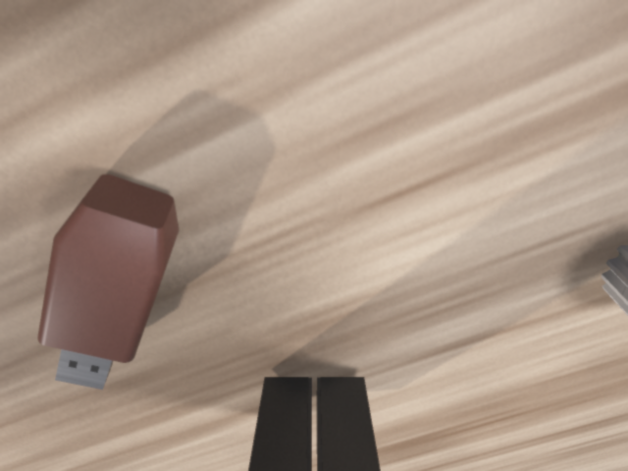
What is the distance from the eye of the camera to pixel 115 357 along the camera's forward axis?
69mm

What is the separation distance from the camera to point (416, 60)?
0.058 meters

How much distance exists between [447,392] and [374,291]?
39mm

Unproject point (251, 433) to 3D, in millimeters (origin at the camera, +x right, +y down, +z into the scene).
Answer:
(-15, 49, 106)

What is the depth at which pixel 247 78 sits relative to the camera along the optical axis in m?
0.057

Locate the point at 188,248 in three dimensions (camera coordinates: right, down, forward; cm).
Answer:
(-2.1, 0.2, 7.3)

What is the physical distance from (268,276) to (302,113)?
0.031 m

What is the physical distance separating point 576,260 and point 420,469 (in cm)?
7.7

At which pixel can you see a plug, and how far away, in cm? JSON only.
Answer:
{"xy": [106, 277], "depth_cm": 5.9}

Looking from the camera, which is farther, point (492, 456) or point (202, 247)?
point (492, 456)

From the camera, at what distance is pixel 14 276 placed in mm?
74

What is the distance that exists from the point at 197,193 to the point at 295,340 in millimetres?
38

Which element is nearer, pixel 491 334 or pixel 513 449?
pixel 491 334

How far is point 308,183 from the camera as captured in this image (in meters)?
0.067

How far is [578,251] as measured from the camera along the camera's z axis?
79mm

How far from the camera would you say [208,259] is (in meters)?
0.074

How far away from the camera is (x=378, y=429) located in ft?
0.356
